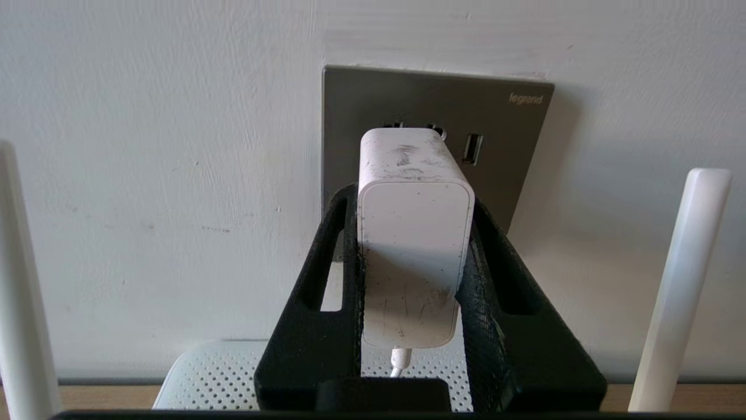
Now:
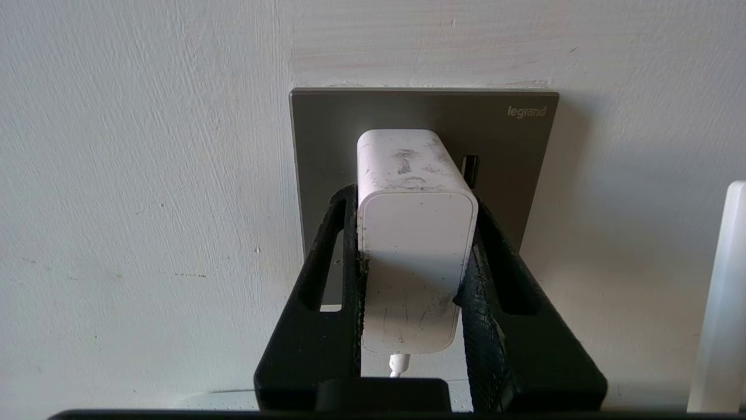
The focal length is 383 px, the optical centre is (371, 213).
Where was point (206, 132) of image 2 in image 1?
[243, 99]
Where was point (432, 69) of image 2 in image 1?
[446, 56]
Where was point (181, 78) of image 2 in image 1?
[226, 49]
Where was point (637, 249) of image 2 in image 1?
[614, 229]
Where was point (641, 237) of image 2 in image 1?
[618, 218]
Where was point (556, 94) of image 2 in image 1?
[552, 85]
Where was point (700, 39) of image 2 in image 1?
[678, 46]
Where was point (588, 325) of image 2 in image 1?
[566, 296]
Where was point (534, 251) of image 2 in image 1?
[523, 230]
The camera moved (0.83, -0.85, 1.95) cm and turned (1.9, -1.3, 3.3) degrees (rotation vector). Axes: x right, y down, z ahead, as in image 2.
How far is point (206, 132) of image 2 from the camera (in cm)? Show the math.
Same point in image 1: (243, 99)
Lens distortion: small
With the camera's turn undone = (243, 99) rotated by (-1.9, 1.3, -3.3) degrees = (248, 121)
Disparity in x = 248 - 206 = 42 px
Pixels from centre = 248 - 371 = -123 px
Depth = (focal length · move right - pixels from centre · move ahead) / disparity = (383 · 0.83 - (-123) · 1.95) / 42 = (317.89 - (-239.85)) / 42 = 557.74 / 42 = 13.3 cm
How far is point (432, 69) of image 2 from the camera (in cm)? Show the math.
Same point in image 1: (446, 56)
Lens distortion: small
With the camera's turn undone = (446, 56) rotated by (-1.9, 1.3, -3.3) degrees = (445, 66)
Disparity in x = 445 - 432 = 13 px
Pixels from centre = 445 - 371 = 74 px
Depth = (focal length · move right - pixels from centre · move ahead) / disparity = (383 · 0.83 - 74 · 1.95) / 13 = (317.89 - 144.3) / 13 = 173.59 / 13 = 13.4 cm
